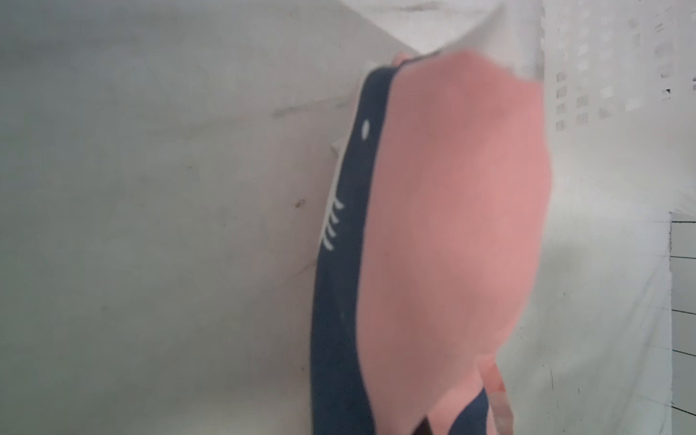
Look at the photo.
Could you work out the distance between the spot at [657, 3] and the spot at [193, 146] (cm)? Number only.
21.9
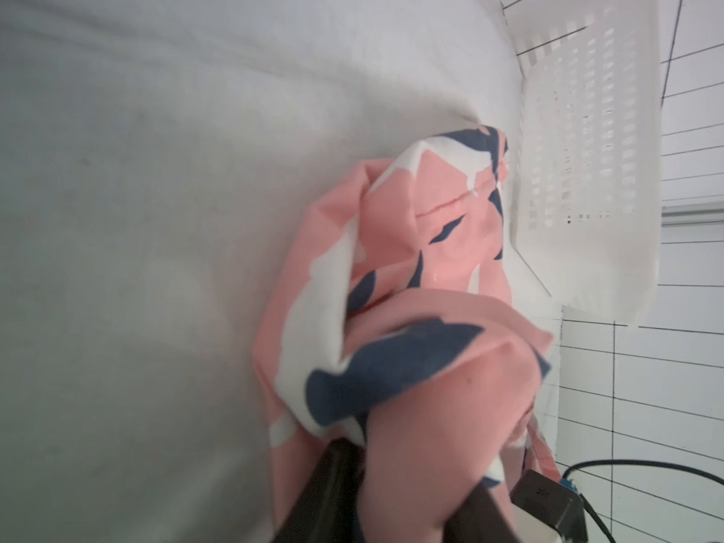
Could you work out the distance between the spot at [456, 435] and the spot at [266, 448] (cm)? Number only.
5.7
